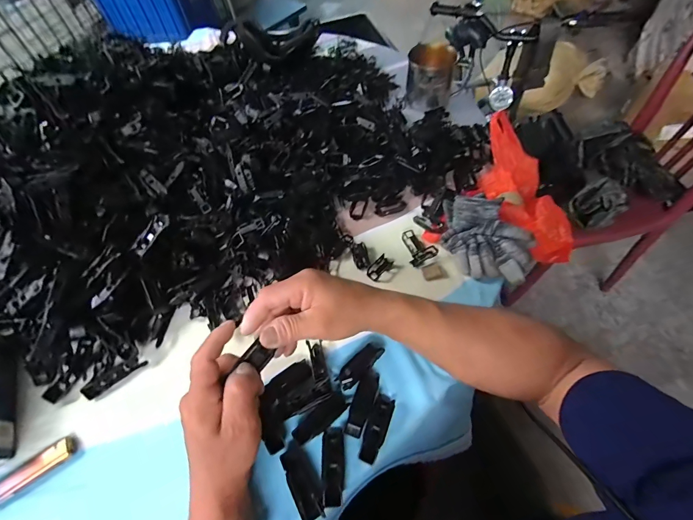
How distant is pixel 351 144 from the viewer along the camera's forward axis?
58.6cm

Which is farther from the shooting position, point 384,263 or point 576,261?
point 576,261

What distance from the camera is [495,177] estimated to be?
1.776 feet

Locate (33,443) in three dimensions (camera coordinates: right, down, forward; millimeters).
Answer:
(-354, 208, 392)

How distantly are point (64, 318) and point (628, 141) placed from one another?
1.308 metres

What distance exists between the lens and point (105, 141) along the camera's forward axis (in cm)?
47.0

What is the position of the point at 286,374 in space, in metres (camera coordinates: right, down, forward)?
(-0.069, 0.133, 0.396)

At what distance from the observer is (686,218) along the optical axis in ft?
4.255

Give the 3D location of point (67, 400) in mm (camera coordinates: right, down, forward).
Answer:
(-326, 165, 404)

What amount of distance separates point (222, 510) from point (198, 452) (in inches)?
2.05

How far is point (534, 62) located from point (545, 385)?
107.0 cm

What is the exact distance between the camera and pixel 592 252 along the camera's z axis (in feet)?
4.410

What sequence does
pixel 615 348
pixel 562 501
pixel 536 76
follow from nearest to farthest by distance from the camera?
pixel 562 501, pixel 536 76, pixel 615 348

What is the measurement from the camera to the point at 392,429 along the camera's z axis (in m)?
0.369

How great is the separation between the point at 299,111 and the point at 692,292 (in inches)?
64.61

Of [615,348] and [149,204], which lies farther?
[615,348]

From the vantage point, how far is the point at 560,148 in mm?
1024

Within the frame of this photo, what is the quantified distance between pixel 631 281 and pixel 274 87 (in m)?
1.496

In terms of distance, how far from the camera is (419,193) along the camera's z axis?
54.5 centimetres

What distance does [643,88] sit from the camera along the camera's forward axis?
5.389 feet

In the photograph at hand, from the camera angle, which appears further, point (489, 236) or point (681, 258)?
point (681, 258)

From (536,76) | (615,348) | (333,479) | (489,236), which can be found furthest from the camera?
(615,348)

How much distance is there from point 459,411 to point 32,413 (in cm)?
50.8
